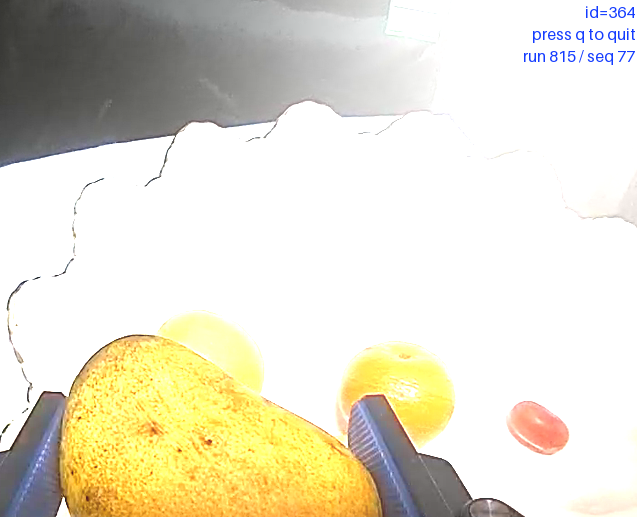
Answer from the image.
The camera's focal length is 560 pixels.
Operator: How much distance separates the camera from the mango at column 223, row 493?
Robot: 3.4 in
